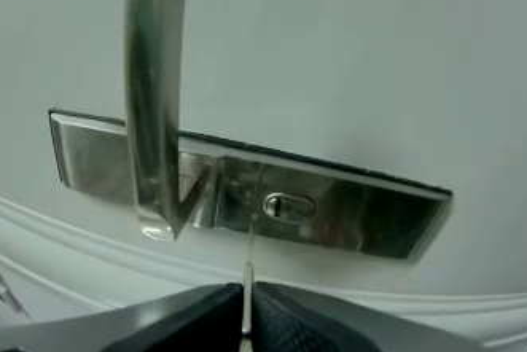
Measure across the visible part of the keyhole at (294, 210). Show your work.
Actual size ≈ 3.9 cm
Edge pixels: (261, 203), (314, 214)
Size in pixels = √((314 − 261)² + (214 − 203)²) = 54 px
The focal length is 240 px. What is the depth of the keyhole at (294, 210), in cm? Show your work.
Depth = focal length × actual size / size in pixels = 240 × 3.9 / 54 = 17.3 cm
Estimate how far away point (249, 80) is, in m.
0.141
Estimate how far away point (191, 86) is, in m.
0.147
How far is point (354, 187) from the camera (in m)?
0.153
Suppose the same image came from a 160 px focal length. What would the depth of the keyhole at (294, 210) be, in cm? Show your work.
Depth = focal length × actual size / size in pixels = 160 × 3.9 / 54 = 11.6 cm
